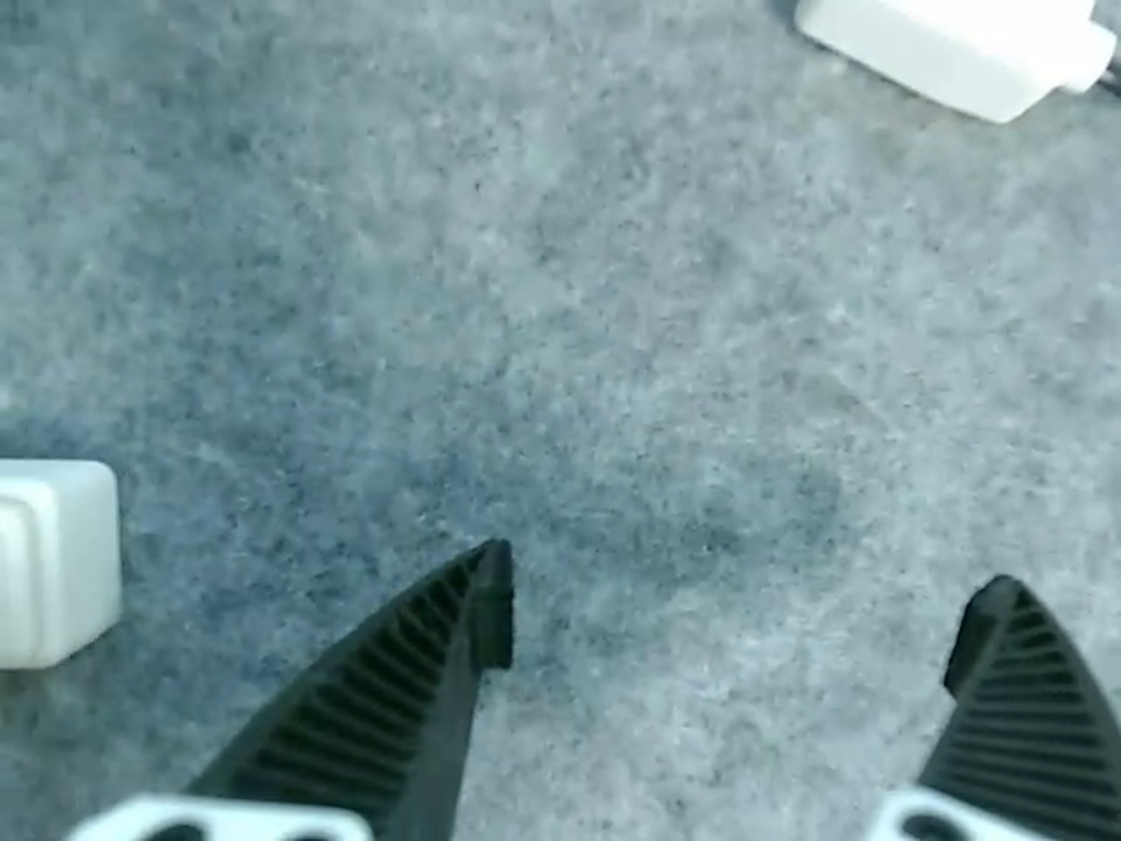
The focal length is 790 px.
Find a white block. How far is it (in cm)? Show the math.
Position in the image: (53, 563)
Edge pixels: (60, 459), (60, 661)
Apparent span = 661 - 459 = 202 px
Real span ≈ 3.2 cm
Distance = focal length · real span / apparent span = 790 · 3.2 / 202 = 12.5 cm
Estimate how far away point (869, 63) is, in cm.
16.1
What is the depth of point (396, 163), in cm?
15.4
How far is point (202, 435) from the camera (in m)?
0.142
